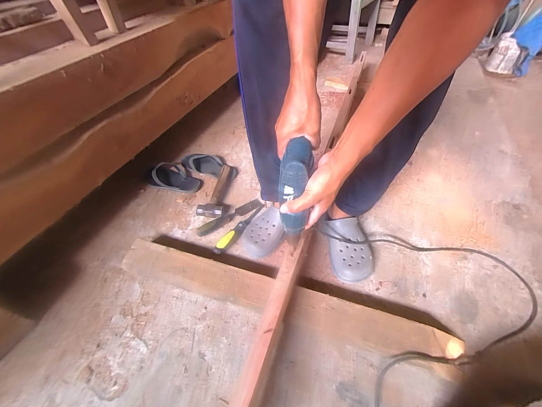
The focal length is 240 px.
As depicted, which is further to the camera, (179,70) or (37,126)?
(179,70)

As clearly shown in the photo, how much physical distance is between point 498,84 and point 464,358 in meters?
1.626

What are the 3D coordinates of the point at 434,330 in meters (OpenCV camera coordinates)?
(0.361, 0.282, 0.522)

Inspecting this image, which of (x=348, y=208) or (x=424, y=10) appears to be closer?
(x=424, y=10)

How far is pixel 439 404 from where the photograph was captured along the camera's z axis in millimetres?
473

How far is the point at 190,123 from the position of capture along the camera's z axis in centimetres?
120.5

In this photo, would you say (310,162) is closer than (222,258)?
Yes

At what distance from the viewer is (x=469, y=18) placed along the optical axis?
0.768 ft

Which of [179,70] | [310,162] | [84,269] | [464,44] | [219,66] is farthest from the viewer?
[219,66]

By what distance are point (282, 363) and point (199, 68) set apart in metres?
1.108

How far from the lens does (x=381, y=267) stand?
2.189 ft

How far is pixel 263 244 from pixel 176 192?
436 millimetres

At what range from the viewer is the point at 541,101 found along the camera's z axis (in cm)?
137.9

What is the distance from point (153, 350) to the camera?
557mm

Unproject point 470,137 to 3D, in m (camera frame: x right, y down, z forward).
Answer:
(0.906, -0.300, 1.070)

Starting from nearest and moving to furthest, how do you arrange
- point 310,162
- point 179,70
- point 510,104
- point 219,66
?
point 310,162 < point 179,70 < point 219,66 < point 510,104

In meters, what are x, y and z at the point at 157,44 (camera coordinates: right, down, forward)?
(-0.402, -0.563, 0.835)

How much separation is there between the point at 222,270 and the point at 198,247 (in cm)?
14.3

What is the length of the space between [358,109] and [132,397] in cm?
70.6

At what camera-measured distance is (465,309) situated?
58.9cm

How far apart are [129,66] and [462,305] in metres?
1.162

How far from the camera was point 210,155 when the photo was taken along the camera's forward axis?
1033 mm

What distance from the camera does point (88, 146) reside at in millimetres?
681
